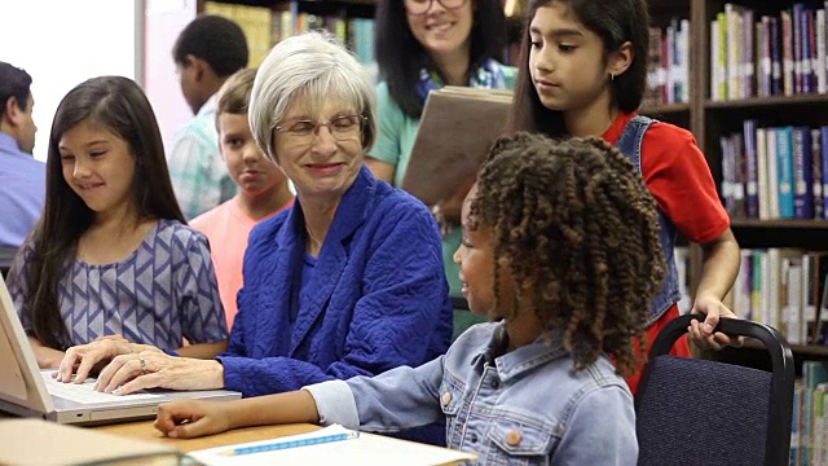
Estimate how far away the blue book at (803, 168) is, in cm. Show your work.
Opposite edges: (801, 127), (803, 219)
Actual size ≈ 27.2 cm
Size in pixels = sqrt((803 - 801)^2 + (219 - 127)^2) = 92 px
Focal length ≈ 1120 px
Distance from the camera = focal length * actual size / size in pixels = 1120 * 27.2 / 92 = 331.1 cm
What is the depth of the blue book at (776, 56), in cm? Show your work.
Opposite edges: (775, 16), (776, 95)
Actual size ≈ 23.6 cm
Size in pixels = sqrt((776 - 775)^2 + (95 - 16)^2) = 79 px
Distance from the camera = focal length * actual size / size in pixels = 1120 * 23.6 / 79 = 334.6 cm
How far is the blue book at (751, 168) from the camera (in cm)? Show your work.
Opposite edges: (750, 120), (752, 217)
Actual size ≈ 29.8 cm
Size in pixels = sqrt((752 - 750)^2 + (217 - 120)^2) = 97 px
Distance from the camera = focal length * actual size / size in pixels = 1120 * 29.8 / 97 = 344.1 cm
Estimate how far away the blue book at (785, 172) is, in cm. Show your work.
Opposite edges: (784, 127), (786, 218)
Actual size ≈ 27.1 cm
Size in pixels = sqrt((786 - 784)^2 + (218 - 127)^2) = 91 px
Distance from the camera = focal length * actual size / size in pixels = 1120 * 27.1 / 91 = 333.5 cm
